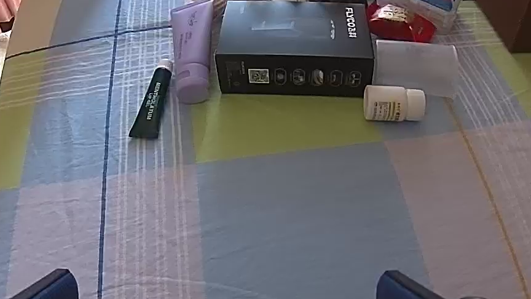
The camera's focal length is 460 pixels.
With the black FLYCO box @ (275, 47) as the goal, is the required motion of the lilac tube to the left or to the right in the image? -> Right
In comparison with the lilac tube, is the red snack packet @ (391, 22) positioned left or right in the photo? -> Right
